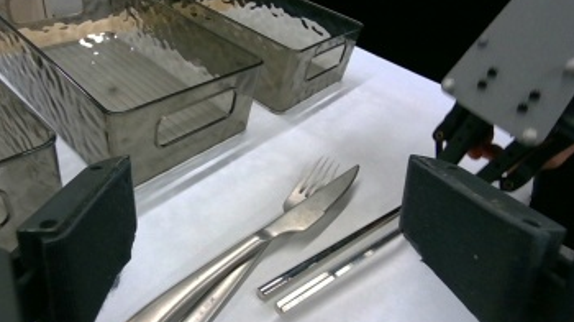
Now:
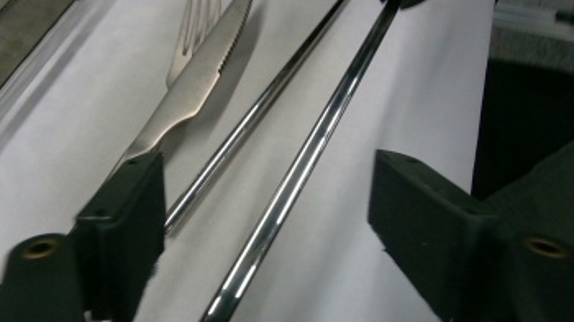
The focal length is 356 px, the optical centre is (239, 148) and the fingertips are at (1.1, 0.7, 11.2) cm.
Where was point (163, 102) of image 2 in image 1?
[284, 214]
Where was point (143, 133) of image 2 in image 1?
[267, 227]
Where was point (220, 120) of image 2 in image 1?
[312, 242]
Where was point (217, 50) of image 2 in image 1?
[325, 198]
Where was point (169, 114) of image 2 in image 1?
[287, 222]
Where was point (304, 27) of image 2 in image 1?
[378, 208]
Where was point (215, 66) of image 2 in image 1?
[322, 207]
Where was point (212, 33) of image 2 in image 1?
[324, 188]
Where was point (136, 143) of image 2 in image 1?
[262, 232]
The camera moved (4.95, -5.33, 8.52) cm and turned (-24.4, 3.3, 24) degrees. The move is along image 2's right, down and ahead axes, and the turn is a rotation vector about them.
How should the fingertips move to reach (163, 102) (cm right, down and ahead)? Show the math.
Same point in image 1: (284, 214)
Lens distortion: small
Without the rotation = (284, 214) rotated by (24.4, -3.3, -24) degrees = (256, 44)
Shift in x = 256 − 163 = 93 px
Pixels from centre = 256 − 239 = 17 px
Depth = (focal length × move right − pixels from centre × move ahead) / shift = (356 × 4.95 − 17 × 8.52) / 93 = (1762.2 − 144.84) / 93 = 1617.36 / 93 = 17.4 cm
Right of the camera = (x − centre x) × depth / focal length = (163 − 239) × 17.4 / 356 = -3.7 cm
Down from the camera = (y − centre y) × depth / focal length = (102 − 148) × 17.4 / 356 = -2.2 cm
From the fingertips = (right, down, depth) − fingertips = (-3.7, -2.2, 17.4) − (1.1, 0.7, 11.2) = (-4.8, -2.9, 6.2) cm
Would the fingertips close on that exact spot? no
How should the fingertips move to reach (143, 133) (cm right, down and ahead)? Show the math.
Same point in image 1: (267, 227)
Lens distortion: small
Without the rotation = (267, 227) rotated by (24.4, -3.3, -24) degrees = (245, 63)
Shift in x = 245 − 143 = 102 px
Pixels from centre = 245 − 239 = 6 px
Depth = (focal length × move right − pixels from centre × move ahead) / shift = (356 × 4.95 − 6 × 8.52) / 102 = (1762.2 − 51.12) / 102 = 1711.08 / 102 = 16.8 cm
Right of the camera = (x − centre x) × depth / focal length = (143 − 239) × 16.8 / 356 = -4.5 cm
Down from the camera = (y − centre y) × depth / focal length = (133 − 148) × 16.8 / 356 = -0.7 cm
From the fingertips = (right, down, depth) − fingertips = (-4.5, -0.7, 16.8) − (1.1, 0.7, 11.2) = (-5.6, -1.4, 5.6) cm
Would the fingertips close on that exact spot? no
